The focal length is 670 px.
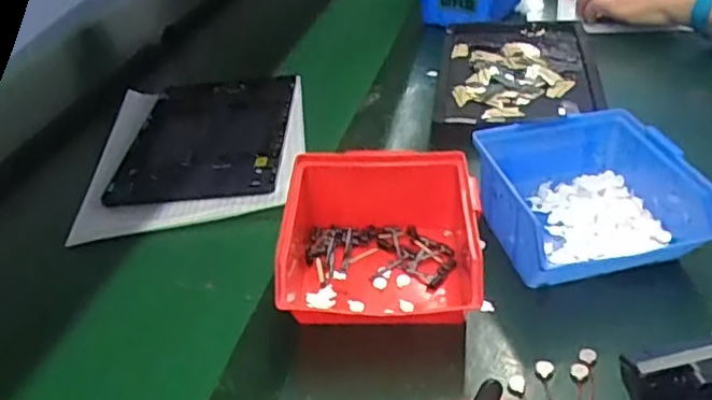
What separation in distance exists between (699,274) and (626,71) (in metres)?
0.347

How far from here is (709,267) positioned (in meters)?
0.439

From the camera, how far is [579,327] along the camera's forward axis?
0.413 m

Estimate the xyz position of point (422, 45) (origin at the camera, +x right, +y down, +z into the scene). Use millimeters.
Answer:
(78, -183, 794)

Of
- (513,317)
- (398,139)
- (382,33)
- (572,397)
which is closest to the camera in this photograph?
(572,397)

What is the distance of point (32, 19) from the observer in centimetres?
126.1

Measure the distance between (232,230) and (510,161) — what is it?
22.5 centimetres

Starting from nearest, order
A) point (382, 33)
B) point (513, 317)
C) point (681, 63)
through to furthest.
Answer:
point (513, 317)
point (681, 63)
point (382, 33)

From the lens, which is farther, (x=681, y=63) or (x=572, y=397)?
(x=681, y=63)

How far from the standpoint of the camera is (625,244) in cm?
46.7

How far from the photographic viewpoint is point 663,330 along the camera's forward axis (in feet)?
1.333

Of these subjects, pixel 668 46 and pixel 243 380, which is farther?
pixel 668 46

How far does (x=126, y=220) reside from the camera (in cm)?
56.6

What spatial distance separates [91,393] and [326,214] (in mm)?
198

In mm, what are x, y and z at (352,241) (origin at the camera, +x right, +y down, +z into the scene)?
(-3, 30, 487)

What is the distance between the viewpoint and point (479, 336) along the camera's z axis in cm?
42.0

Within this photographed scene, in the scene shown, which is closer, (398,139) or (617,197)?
(617,197)

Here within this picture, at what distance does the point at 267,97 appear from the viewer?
731 millimetres

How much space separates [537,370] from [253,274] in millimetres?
211

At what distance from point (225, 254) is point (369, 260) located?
12.0 centimetres

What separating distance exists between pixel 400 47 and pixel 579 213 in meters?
0.360

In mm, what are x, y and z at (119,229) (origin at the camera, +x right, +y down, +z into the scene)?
(-196, 25, 556)

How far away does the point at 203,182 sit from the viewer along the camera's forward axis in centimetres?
60.4
